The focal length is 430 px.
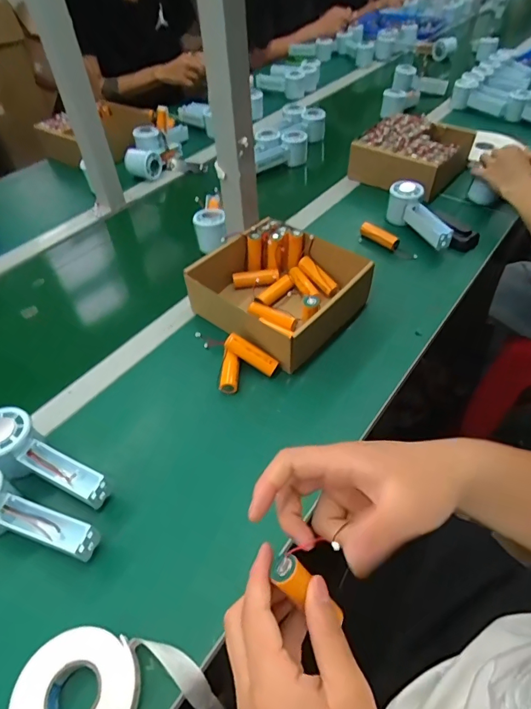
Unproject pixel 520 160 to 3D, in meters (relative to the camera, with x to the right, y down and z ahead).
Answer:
(0.449, -0.342, 0.749)

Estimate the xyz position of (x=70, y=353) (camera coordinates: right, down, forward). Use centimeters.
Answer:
(-51.0, -0.2, 111.7)

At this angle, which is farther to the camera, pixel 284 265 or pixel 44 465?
pixel 284 265

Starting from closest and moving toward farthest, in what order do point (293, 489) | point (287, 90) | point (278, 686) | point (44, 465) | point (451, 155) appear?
point (278, 686) → point (293, 489) → point (44, 465) → point (451, 155) → point (287, 90)

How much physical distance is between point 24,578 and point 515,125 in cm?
137.3

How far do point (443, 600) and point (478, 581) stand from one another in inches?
1.72

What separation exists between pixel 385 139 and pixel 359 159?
7.2cm

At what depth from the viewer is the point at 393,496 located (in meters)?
0.281

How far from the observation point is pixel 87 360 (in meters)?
1.138

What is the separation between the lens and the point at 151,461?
1.654 ft

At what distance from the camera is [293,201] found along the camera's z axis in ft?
3.323

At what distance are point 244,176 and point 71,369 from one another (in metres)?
0.776

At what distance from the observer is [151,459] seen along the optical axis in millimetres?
504

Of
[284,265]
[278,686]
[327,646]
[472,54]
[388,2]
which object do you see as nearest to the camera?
[278,686]

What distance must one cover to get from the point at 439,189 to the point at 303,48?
925mm

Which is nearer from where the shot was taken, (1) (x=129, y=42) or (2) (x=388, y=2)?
(1) (x=129, y=42)

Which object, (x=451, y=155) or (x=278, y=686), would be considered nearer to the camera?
(x=278, y=686)

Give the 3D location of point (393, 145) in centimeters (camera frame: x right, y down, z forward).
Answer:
(25.0, -40.7, 83.0)

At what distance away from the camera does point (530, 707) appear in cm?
30.6

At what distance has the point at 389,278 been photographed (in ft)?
2.347

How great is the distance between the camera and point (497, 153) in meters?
0.725

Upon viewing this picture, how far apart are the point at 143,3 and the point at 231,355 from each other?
4.264 feet

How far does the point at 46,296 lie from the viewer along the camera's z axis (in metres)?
1.053
